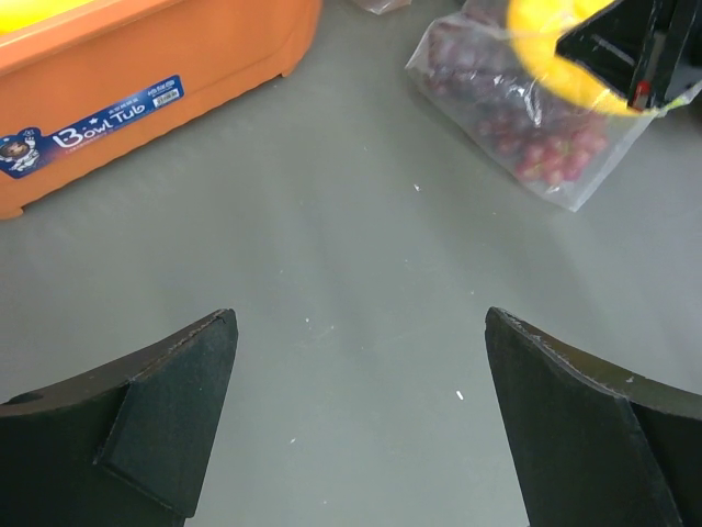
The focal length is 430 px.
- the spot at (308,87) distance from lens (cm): 39.3
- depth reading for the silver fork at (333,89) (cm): not in view
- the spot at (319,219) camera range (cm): 37.0
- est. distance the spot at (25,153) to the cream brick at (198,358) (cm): no cream brick in this image
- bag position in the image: (527,121)
